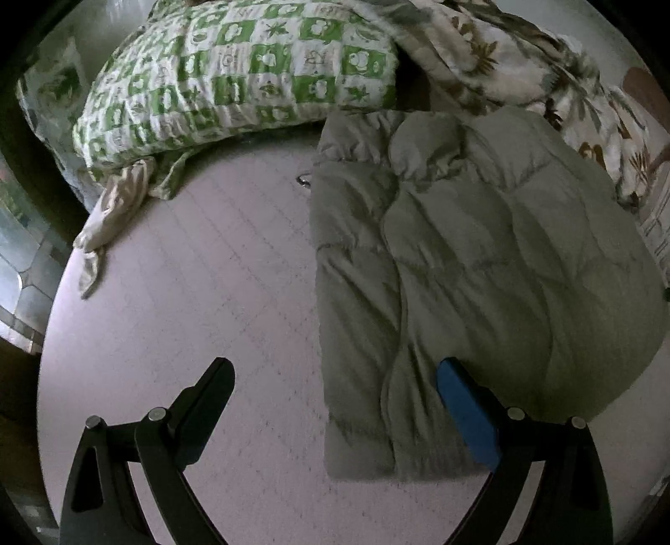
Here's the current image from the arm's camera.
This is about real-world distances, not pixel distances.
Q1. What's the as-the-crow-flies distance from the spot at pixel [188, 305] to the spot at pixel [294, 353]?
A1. 0.121 meters.

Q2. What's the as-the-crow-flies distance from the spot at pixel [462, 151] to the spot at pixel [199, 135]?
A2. 0.313 meters.

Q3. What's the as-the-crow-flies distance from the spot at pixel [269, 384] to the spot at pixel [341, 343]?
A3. 0.108 meters.

